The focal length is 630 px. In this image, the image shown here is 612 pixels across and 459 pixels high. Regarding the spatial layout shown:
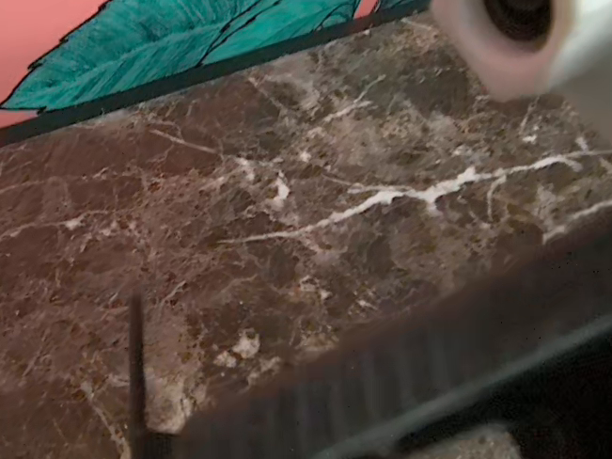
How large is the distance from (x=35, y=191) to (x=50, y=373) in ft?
0.35

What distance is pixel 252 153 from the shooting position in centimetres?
41.0

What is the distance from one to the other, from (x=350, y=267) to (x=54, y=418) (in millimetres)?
185

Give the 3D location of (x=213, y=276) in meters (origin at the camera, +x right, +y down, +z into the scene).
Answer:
(-0.051, 0.023, 0.338)

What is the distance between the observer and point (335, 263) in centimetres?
37.4

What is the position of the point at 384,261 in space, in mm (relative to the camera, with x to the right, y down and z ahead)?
(40, 18, 387)

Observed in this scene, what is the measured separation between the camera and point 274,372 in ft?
1.02

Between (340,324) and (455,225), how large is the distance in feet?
0.39

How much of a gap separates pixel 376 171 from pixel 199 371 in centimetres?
19.4

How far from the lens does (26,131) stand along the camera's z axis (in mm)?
358

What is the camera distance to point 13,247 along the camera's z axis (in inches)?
11.93

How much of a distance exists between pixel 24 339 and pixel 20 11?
0.612 ft

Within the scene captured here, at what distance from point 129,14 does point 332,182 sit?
6.61 inches

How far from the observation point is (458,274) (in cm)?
40.1

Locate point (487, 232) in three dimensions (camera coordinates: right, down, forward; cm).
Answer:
(10.5, 0.2, 43.4)

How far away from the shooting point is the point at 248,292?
0.34 metres

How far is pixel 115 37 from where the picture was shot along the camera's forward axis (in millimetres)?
408

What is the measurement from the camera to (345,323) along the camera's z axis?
1.143 ft
